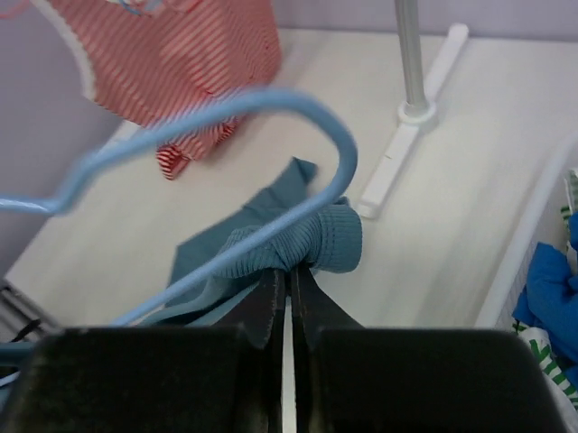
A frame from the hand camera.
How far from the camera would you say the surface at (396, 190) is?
19.3 inches
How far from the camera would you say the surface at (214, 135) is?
22.9 inches
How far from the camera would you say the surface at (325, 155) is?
21.9 inches
